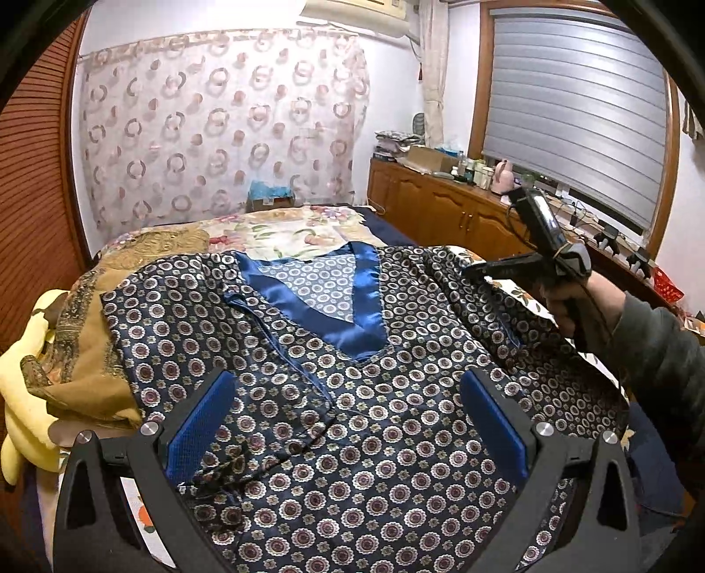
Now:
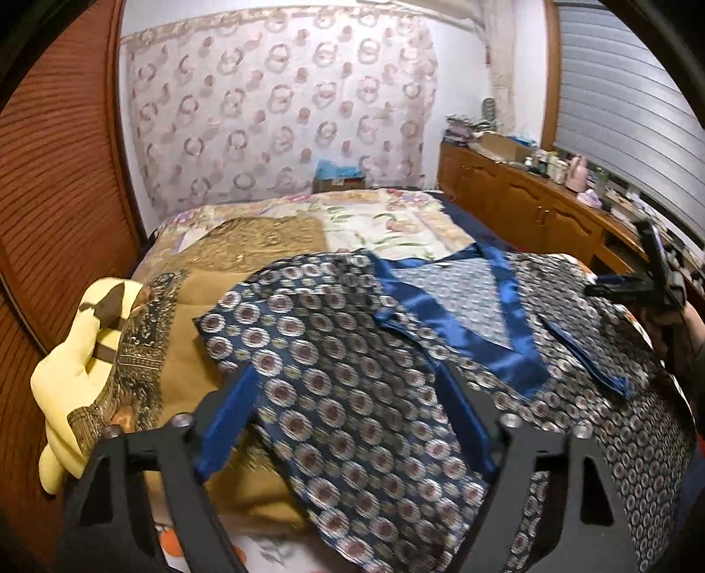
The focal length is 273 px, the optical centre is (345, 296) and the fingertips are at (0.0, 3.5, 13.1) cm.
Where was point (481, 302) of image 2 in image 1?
[334, 287]
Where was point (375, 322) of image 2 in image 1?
[221, 300]
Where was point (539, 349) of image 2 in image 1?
[384, 322]
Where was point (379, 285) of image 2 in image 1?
[240, 277]
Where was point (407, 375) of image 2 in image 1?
[245, 339]
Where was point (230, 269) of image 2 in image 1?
[132, 268]
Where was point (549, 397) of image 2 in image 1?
[383, 361]
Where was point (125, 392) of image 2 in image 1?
[59, 352]
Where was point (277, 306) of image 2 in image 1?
[148, 285]
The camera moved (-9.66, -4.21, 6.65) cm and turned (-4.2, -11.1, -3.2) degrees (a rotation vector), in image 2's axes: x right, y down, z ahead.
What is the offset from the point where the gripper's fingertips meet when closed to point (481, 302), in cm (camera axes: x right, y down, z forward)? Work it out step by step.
Same point in image 1: (334, 287)
Lens distortion: too large to triangulate
Depth by eye: about 27.7 cm
Right of the camera: about 15.1 cm
Down from the camera: about 0.6 cm
From the fingertips = (right, down, depth) - fingertips = (15.1, 0.6, 27.7) - (0.0, 3.5, 13.1) = (15.1, -2.9, 14.6) cm
Would closing now pinch that exact spot? no
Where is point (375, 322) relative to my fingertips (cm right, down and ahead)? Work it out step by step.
Same point in image 1: (221, 300)
Lens distortion: too large to triangulate
Depth by eye: about 21.4 cm
Right of the camera = (x - centre x) * depth / focal length = (375 - 345) * 21.4 / 273 = 2.4 cm
Down from the camera = (y - centre y) * depth / focal length = (322 - 296) * 21.4 / 273 = 2.0 cm
From the fingertips = (right, down, depth) - fingertips = (2.4, 2.0, 21.4) - (0.0, 3.5, 13.1) = (2.4, -1.5, 8.3) cm
Would closing now pinch that exact spot? no
